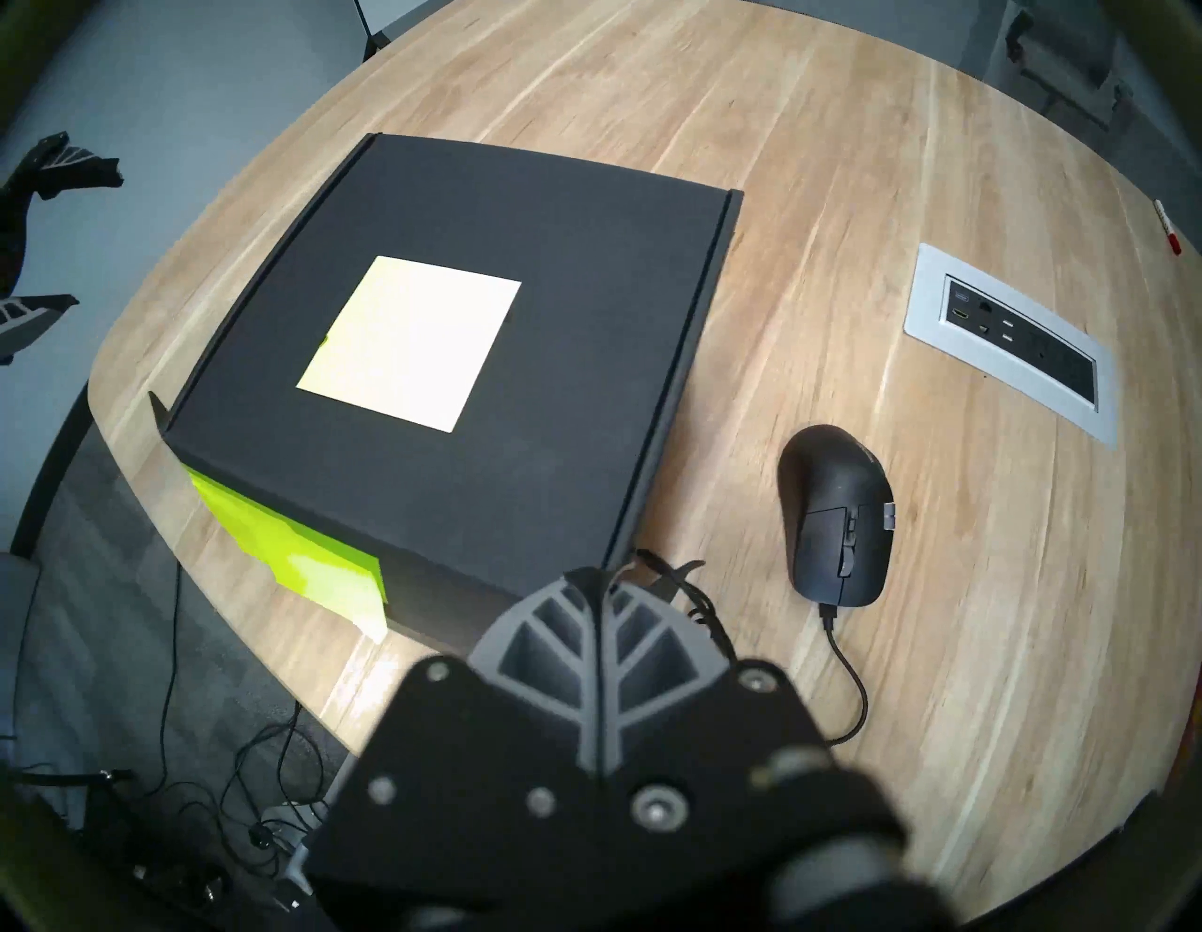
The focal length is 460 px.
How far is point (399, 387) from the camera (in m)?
0.183
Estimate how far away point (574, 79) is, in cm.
50.2
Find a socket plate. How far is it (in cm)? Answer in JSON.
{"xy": [1010, 350], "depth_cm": 34.8}
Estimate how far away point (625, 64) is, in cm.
51.1
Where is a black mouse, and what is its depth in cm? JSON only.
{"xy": [834, 513], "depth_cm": 27.2}
